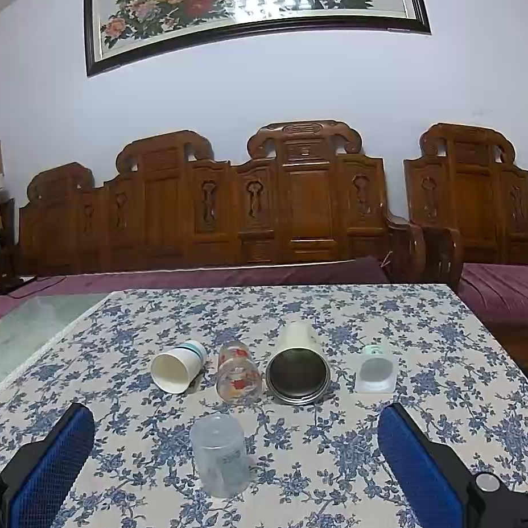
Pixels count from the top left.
How far is the cream steel tumbler from me, looking through this camera? Use centimeters.
The cream steel tumbler sits about 50.8 cm away.

How far is the white paper cup at x=177, y=365 from me, looking through this camera? Use centimeters.
The white paper cup at x=177, y=365 sits about 52.8 cm away.

How far is the small green-and-white cup at x=376, y=368 from me, looking through this camera? Use centimeters.
The small green-and-white cup at x=376, y=368 sits about 47.7 cm away.

From this photo, how wide is the white paper cup at x=177, y=365? Use centimeters.
Just about 6.3 cm.

Measure the white paper cup at x=177, y=365 for me, longest side. Use centimeters.
I'd put the white paper cup at x=177, y=365 at 10.3 cm.

Measure the cream steel tumbler at x=298, y=365 to the small green-and-white cup at x=376, y=368, straight line. Use centimeters.
My estimate is 11.6 cm.

